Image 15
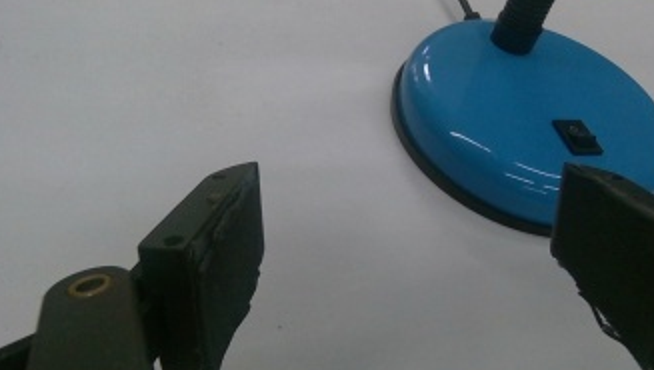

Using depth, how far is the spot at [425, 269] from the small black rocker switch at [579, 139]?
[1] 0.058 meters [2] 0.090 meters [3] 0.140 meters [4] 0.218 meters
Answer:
2
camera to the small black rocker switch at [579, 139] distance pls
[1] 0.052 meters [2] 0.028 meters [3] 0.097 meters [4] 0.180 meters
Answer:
4
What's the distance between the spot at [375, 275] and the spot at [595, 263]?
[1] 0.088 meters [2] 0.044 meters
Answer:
1
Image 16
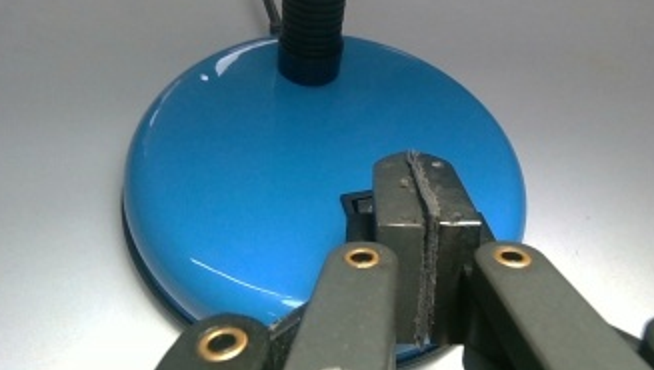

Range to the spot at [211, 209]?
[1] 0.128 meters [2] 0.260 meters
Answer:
1
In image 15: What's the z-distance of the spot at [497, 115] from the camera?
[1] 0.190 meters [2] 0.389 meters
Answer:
1
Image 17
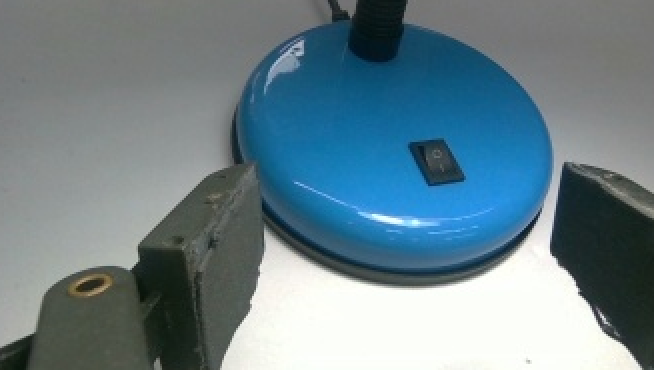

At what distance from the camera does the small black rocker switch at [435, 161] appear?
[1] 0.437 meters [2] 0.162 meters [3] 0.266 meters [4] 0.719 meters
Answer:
2
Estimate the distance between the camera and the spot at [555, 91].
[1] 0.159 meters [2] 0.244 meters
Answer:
2
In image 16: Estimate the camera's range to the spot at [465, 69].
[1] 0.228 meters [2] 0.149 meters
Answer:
1
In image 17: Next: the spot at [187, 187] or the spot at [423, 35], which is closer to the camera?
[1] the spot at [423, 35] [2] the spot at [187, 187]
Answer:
2
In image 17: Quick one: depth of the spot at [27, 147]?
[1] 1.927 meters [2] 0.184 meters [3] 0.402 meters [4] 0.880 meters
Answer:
2
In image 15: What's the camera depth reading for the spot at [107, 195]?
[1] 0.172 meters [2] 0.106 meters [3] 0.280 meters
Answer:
1
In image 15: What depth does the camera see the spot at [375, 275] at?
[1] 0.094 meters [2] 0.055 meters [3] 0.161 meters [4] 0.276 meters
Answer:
3
